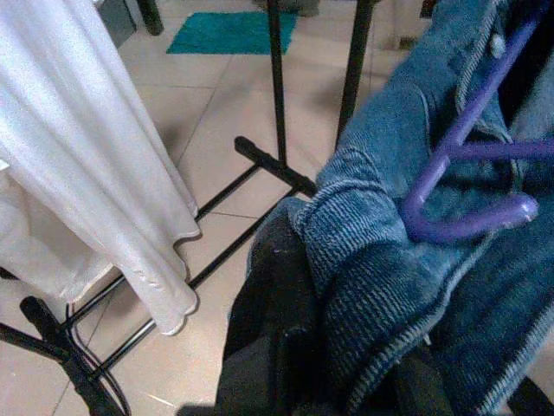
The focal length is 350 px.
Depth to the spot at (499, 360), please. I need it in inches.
Somewhere near 2.8 inches.
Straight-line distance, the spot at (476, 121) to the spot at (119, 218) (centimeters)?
Best guess: 47.0 centimeters.
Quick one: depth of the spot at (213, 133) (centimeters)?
105.8 centimeters.
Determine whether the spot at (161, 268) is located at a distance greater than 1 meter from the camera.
no
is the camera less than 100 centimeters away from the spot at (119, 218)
yes
